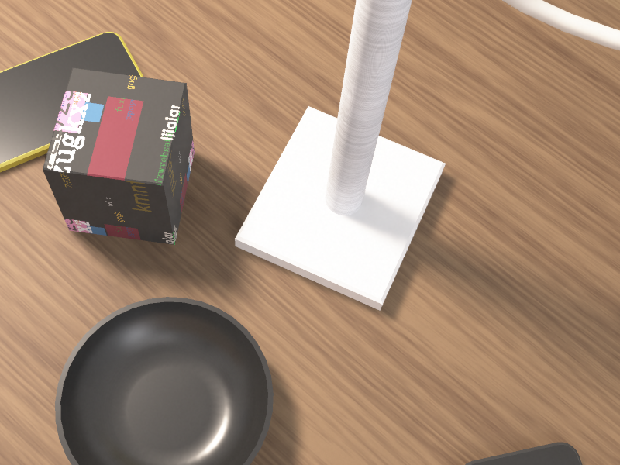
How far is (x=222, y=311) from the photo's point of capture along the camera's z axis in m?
0.510

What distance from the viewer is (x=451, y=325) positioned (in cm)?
54.3

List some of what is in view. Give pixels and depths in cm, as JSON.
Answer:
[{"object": "box", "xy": [122, 155], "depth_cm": 49.0}, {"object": "bowl", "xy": [164, 388], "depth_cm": 51.1}]

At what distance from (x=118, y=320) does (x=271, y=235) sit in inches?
4.23

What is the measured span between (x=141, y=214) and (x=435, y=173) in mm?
193

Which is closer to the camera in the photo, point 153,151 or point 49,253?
point 153,151

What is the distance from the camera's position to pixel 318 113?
587 mm

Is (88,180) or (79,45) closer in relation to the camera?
(88,180)

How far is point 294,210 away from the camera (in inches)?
21.83

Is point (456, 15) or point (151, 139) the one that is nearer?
point (151, 139)

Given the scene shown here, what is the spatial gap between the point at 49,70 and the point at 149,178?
0.165 metres

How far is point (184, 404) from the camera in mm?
508

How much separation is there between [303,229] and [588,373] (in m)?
0.197

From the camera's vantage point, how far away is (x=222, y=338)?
0.515 metres

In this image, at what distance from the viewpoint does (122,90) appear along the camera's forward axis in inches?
20.02

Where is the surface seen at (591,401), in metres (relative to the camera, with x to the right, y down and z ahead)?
(0.170, 0.102, 0.528)

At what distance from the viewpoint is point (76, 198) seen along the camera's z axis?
51.2 cm

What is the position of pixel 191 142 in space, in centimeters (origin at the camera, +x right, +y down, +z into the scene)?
(-7.7, -5.8, 56.4)
